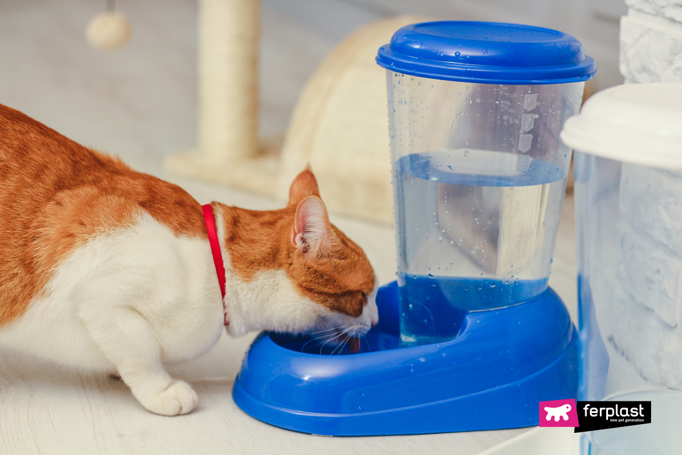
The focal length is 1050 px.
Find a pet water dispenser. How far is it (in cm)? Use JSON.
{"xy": [450, 247], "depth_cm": 80.0}
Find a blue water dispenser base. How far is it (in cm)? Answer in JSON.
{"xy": [418, 375], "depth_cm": 76.5}
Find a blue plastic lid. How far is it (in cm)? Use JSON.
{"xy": [487, 53], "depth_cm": 72.1}
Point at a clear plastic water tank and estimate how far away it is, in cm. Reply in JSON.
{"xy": [477, 164], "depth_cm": 78.1}
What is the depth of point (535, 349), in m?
0.779
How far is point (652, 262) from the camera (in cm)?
73.7
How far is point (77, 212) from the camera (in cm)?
74.2
